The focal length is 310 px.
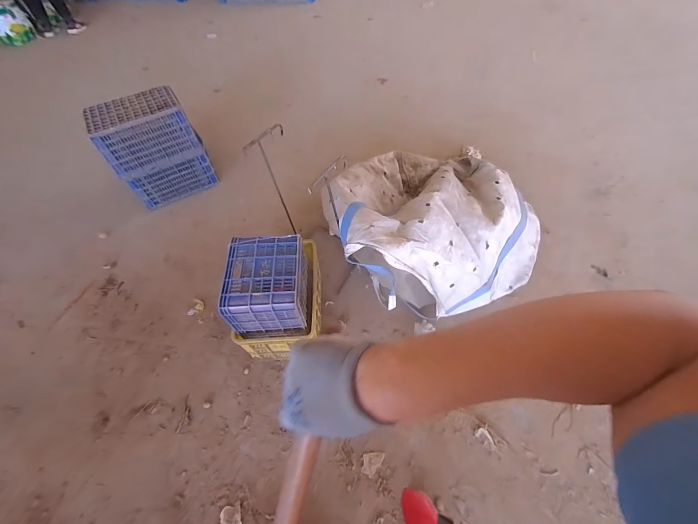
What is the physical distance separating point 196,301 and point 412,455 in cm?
127.8

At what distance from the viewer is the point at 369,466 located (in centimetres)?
129.2

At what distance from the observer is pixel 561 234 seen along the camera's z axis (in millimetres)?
1851

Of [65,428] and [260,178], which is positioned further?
[260,178]

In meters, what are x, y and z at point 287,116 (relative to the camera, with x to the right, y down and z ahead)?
(-0.442, -1.048, 2.242)

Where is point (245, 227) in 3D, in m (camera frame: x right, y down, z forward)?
(-0.695, -0.233, 2.085)

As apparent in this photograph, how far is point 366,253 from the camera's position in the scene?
1630 mm

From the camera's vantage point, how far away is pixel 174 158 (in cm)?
191.5

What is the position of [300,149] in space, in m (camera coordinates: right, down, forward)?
(-0.370, -0.858, 2.362)

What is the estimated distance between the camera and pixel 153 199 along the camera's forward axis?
6.478ft

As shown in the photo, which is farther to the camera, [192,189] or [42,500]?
[192,189]

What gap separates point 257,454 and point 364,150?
87.71 inches

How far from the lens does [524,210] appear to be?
1.597 m

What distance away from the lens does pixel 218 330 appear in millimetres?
1638

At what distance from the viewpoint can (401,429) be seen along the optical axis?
4.354 feet

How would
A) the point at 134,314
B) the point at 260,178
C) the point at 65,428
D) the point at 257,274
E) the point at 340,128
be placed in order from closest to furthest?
the point at 257,274
the point at 65,428
the point at 134,314
the point at 260,178
the point at 340,128

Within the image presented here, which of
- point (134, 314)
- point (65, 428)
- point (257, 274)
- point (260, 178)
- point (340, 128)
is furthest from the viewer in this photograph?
point (340, 128)

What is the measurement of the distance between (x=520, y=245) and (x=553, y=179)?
1.046 meters

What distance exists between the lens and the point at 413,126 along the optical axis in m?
2.604

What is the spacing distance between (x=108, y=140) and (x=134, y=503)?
1.666 metres

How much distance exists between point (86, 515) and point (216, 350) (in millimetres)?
747

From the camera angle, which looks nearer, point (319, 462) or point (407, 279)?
point (319, 462)

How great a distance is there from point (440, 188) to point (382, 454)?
1.208 metres
